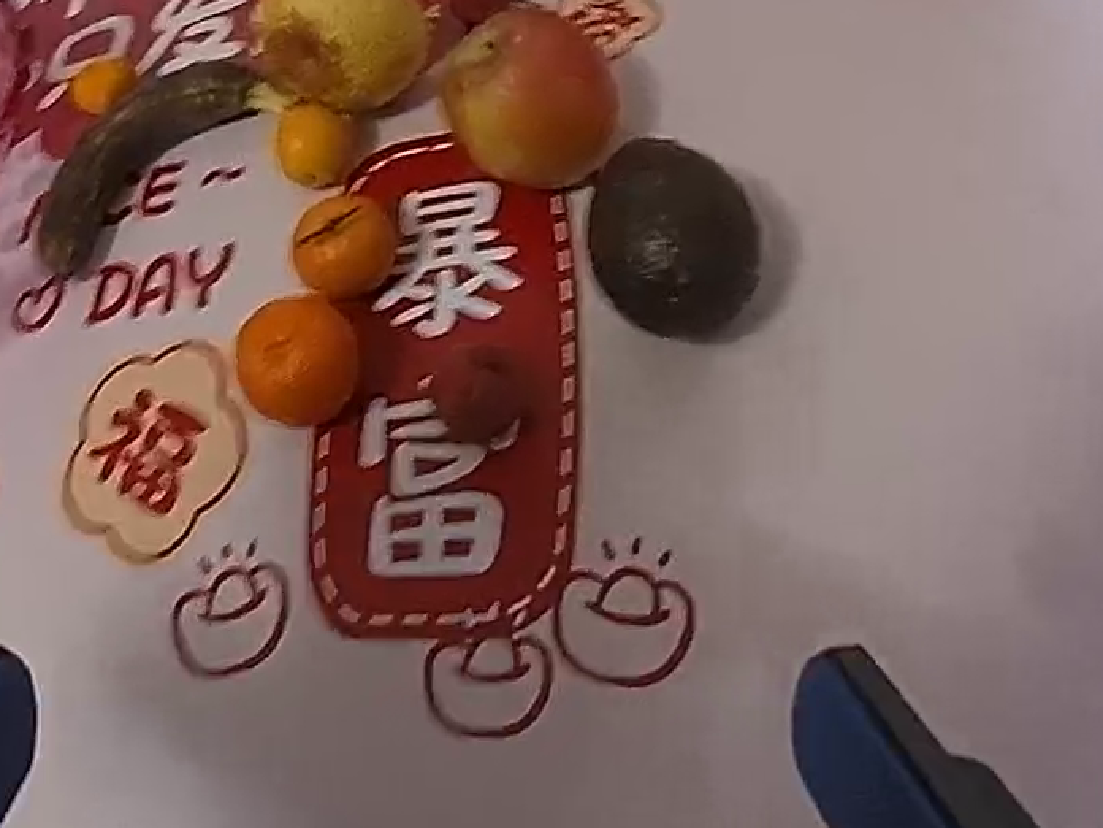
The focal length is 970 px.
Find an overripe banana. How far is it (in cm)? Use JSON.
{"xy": [135, 153], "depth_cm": 44.0}
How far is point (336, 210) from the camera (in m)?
0.354
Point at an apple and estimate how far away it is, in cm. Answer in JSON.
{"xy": [531, 97], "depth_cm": 33.0}
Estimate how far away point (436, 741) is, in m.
0.279
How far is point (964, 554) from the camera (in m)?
0.255
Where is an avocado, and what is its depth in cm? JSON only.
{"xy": [674, 240], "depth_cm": 28.5}
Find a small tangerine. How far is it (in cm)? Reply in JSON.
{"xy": [312, 140], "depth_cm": 38.8}
